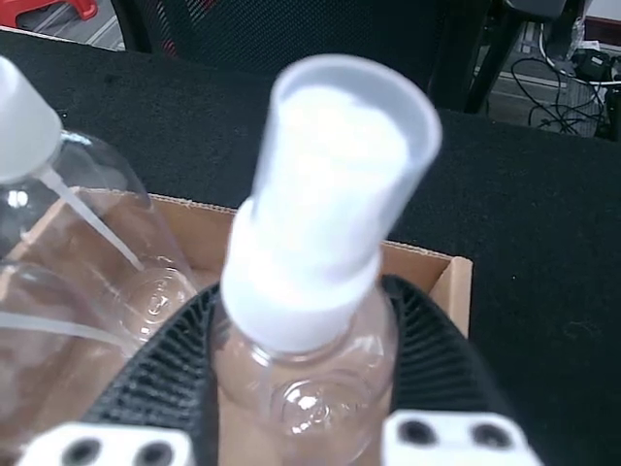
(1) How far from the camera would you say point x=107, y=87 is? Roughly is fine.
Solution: about 0.24 m
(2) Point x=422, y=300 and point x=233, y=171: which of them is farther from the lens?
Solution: point x=233, y=171
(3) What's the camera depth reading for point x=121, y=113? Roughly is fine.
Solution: about 0.23 m
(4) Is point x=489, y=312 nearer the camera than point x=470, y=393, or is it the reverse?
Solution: point x=470, y=393
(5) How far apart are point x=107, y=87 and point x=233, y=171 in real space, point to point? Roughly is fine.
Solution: about 0.10 m
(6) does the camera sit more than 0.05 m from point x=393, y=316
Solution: yes
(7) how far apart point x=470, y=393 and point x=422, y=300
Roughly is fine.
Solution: about 0.03 m
